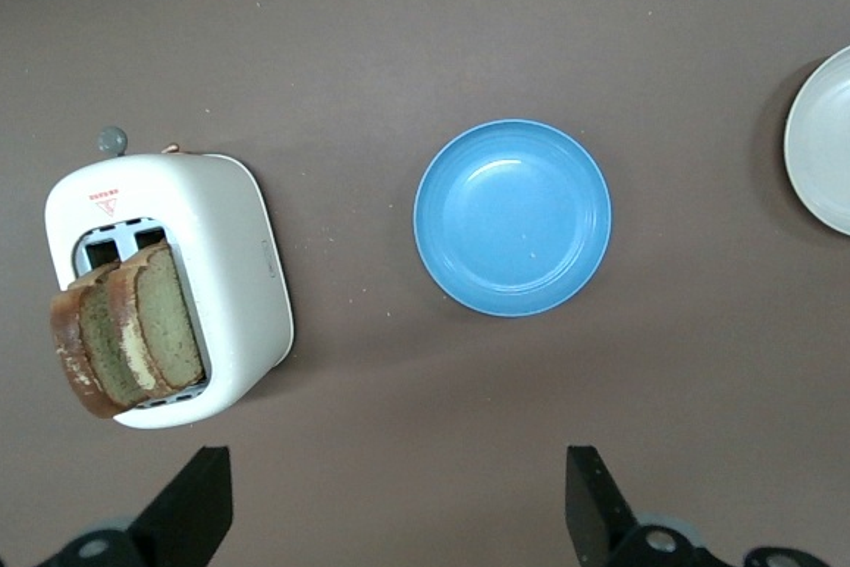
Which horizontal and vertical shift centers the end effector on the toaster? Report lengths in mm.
181mm to the left; 70mm up.
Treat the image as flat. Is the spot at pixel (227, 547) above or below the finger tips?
Below.
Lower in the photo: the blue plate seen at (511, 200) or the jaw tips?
The jaw tips.
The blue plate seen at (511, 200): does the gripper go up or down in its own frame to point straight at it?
Up.
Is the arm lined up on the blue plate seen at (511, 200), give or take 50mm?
No.
